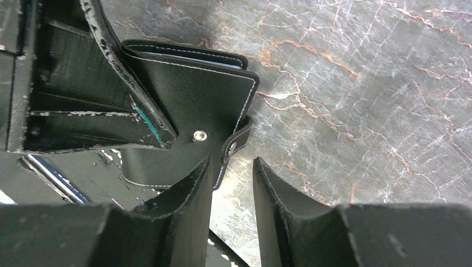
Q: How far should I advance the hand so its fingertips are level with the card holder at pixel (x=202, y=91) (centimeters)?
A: 3.0 cm
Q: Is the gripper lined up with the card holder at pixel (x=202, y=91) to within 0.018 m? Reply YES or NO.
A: NO
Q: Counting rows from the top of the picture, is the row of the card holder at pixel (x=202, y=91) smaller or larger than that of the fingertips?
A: smaller
